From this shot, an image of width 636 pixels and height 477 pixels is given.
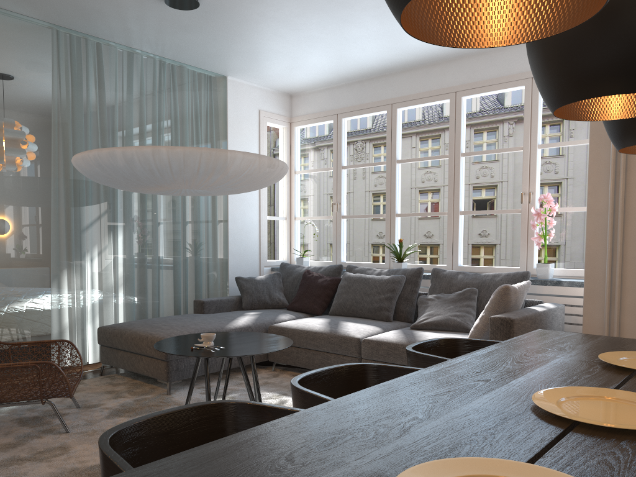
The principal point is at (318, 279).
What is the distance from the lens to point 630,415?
4.34 feet

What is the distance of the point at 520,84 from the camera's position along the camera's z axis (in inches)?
183

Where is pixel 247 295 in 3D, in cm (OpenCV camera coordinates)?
(-69, 15, 534)

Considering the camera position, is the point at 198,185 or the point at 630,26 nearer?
the point at 630,26

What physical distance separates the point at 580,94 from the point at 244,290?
4401mm

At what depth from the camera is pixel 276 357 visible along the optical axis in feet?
14.9

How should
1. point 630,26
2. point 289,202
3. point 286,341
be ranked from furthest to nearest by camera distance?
point 289,202 > point 286,341 > point 630,26

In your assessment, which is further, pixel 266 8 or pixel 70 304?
pixel 70 304

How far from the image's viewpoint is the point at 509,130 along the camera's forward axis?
57.7m

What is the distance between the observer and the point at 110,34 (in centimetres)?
450

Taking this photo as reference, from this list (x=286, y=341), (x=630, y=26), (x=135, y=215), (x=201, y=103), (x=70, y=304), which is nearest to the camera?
(x=630, y=26)

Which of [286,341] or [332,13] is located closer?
[286,341]

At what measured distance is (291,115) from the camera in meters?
6.35

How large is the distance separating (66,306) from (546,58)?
4.18 meters

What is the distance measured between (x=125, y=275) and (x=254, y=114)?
229 cm

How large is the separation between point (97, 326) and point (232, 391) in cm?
149

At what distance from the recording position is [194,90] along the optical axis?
5325 mm

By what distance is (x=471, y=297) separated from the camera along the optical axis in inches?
165

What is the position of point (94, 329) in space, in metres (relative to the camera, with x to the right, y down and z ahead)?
(-1.90, 0.42, 4.66)

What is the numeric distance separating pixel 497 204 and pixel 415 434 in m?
61.3

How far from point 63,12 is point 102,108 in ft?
2.56

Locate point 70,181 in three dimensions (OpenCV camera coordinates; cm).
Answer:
(-200, -80, 445)

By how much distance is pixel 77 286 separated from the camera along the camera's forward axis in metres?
4.53
